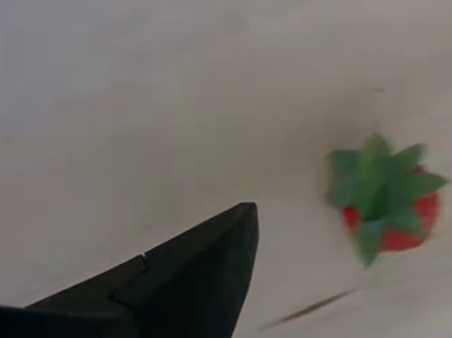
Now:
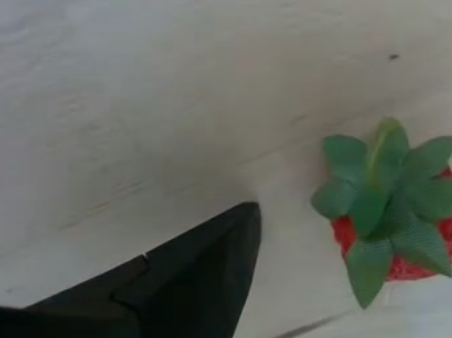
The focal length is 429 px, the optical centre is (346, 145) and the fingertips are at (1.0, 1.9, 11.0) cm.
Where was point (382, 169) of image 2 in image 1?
[373, 171]
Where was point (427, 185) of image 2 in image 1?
[405, 179]
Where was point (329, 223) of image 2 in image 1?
[338, 213]
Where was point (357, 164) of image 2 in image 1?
[355, 169]
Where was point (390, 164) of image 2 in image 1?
[379, 167]
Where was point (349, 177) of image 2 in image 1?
[350, 178]
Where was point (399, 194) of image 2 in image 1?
[386, 187]
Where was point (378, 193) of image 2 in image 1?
[371, 188]
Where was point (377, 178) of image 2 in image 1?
[370, 177]
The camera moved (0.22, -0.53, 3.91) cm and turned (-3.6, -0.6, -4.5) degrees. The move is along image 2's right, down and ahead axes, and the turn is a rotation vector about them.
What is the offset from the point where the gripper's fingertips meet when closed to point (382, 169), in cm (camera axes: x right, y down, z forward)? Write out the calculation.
Match in image 1: (373, 171)
Lens distortion: small
With the camera's turn undone = (373, 171) rotated by (3.6, 0.6, 4.5) degrees = (376, 146)
Parallax in y = 146 - 169 = -23 px
Pixels from centre = 146 - 145 = 1 px
Depth = (focal length * move down - pixels from centre * move ahead) / parallax = (429 * (-0.53) - 1 * 3.91) / (-23) = (-227.37 - 3.91) / (-23) = -231.28 / (-23) = 10.1 cm
Right of the camera = (x - centre x) * depth / focal length = (382 - 346) * 10.1 / 429 = 0.8 cm
Down from the camera = (y - centre y) * depth / focal length = (169 - 145) * 10.1 / 429 = 0.6 cm
From the fingertips = (right, down, depth) - fingertips = (0.8, 0.6, 10.1) - (1.0, 1.9, 11.0) = (-0.2, -1.3, -0.9) cm
If I closed now, would that point be between the fingertips? maybe
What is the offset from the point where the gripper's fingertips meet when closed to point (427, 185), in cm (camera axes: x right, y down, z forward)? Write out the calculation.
Match in image 1: (405, 179)
Lens distortion: small
With the camera's turn undone = (405, 179) rotated by (3.6, 0.6, 4.5) degrees = (408, 157)
Parallax in y = 157 - 185 = -28 px
Pixels from centre = 157 - 145 = 12 px
Depth = (focal length * move down - pixels from centre * move ahead) / parallax = (429 * (-0.53) - 12 * 3.91) / (-28) = (-227.37 - 46.92) / (-28) = -274.29 / (-28) = 9.8 cm
Right of the camera = (x - centre x) * depth / focal length = (427 - 346) * 9.8 / 429 = 1.9 cm
Down from the camera = (y - centre y) * depth / focal length = (185 - 145) * 9.8 / 429 = 0.9 cm
From the fingertips = (right, down, depth) - fingertips = (1.9, 0.9, 9.8) - (1.0, 1.9, 11.0) = (0.9, -1.0, -1.2) cm
If I closed now, would that point be between the fingertips? maybe
